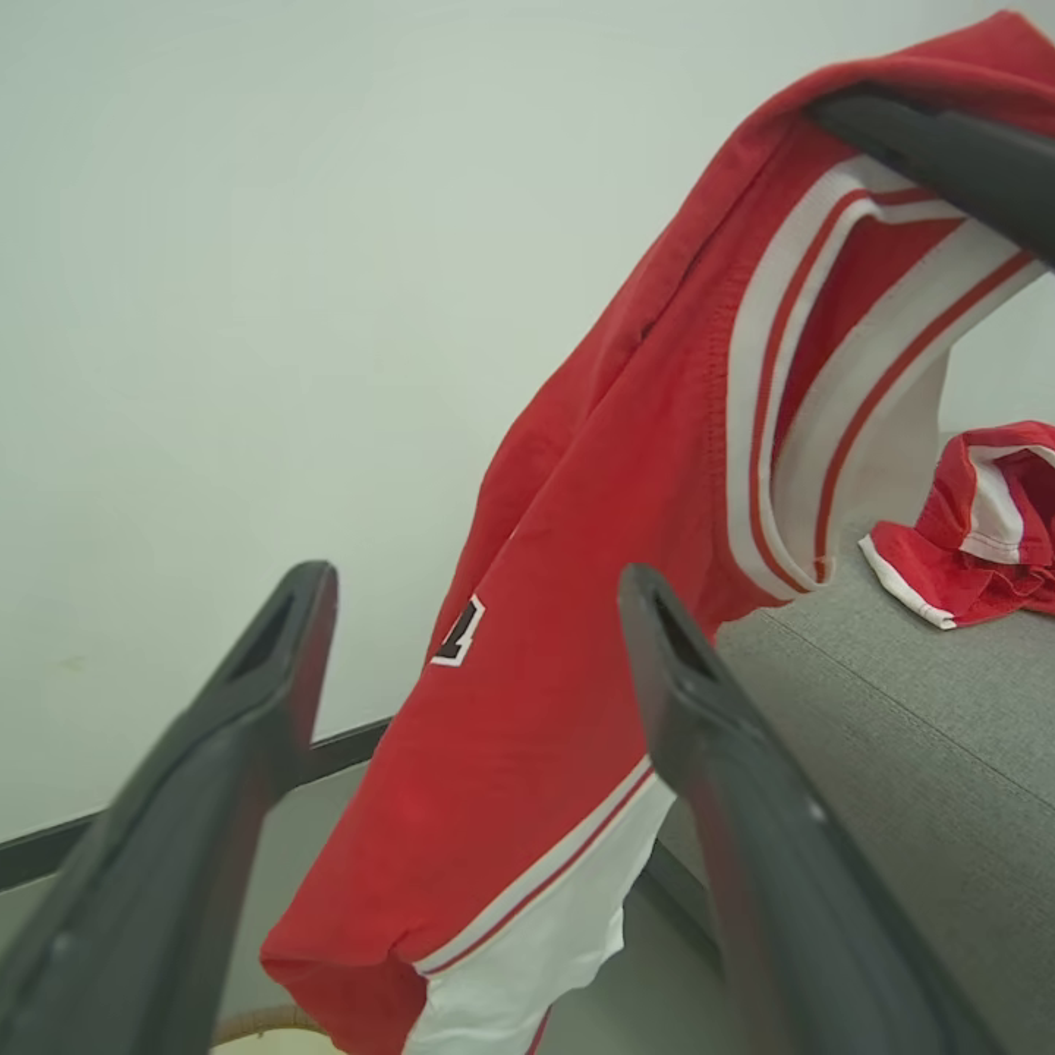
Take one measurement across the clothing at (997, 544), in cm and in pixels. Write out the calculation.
Actual size ≈ 13.5 cm
Edge pixels: (991, 429), (1002, 616)
Apparent size = √((1002 − 991)² + (616 − 429)²) = 187 px
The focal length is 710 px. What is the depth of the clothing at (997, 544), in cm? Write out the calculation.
Depth = focal length × actual size / apparent size = 710 × 13.5 / 187 = 51.3 cm
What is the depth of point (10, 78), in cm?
33.3
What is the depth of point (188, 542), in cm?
51.7
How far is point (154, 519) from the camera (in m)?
0.493
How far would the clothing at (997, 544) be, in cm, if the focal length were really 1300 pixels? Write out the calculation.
Depth = focal length × actual size / apparent size = 1300 × 13.5 / 187 = 93.9 cm
